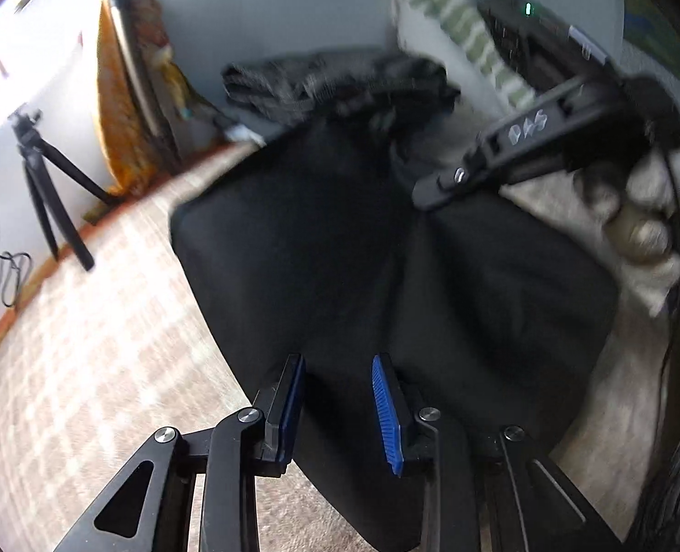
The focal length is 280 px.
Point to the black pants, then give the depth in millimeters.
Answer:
[390,269], 172 millimeters

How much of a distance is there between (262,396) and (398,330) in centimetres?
8.6

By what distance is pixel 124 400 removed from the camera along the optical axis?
135mm

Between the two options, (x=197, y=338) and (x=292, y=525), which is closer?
(x=292, y=525)

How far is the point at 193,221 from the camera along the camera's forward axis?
19.2cm

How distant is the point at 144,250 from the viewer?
0.23 m

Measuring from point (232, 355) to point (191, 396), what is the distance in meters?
0.04

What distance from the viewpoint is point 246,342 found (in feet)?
0.48

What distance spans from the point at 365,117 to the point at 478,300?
0.19 meters

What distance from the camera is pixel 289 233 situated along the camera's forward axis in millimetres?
179

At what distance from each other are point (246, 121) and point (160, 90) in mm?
129

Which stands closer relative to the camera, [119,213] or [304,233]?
[304,233]

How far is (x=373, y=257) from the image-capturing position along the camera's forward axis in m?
0.18

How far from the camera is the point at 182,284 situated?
0.20 metres

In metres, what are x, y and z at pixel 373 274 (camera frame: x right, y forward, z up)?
(0.020, 0.170, 0.001)

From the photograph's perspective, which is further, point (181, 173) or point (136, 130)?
point (181, 173)

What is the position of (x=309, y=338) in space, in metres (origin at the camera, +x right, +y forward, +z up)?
(-0.016, 0.145, -0.033)

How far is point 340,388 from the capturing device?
5.11 inches

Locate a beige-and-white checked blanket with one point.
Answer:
(92, 351)
